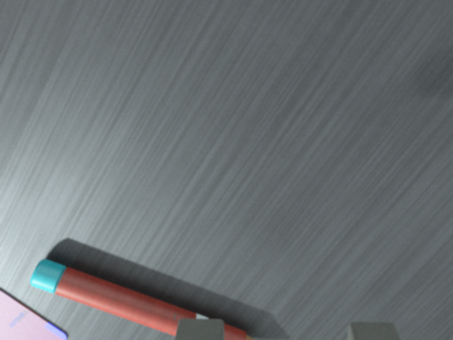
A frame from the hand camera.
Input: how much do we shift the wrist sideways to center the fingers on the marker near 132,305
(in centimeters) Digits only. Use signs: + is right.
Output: -5.9
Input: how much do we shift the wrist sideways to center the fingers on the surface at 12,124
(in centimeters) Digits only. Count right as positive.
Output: -9.8
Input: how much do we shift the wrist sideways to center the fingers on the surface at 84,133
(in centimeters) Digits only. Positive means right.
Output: -7.2
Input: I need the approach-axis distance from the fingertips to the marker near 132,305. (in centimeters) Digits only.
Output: 4.5
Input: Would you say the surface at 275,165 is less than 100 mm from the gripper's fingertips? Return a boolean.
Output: True
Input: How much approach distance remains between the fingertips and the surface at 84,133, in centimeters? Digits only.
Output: 5.8
